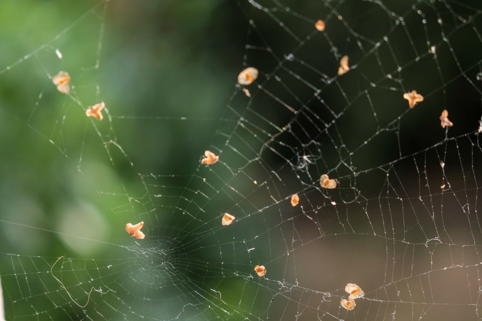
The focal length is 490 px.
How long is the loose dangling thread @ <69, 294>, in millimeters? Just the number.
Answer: 14
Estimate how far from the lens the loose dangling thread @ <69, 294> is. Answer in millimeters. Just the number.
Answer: 101
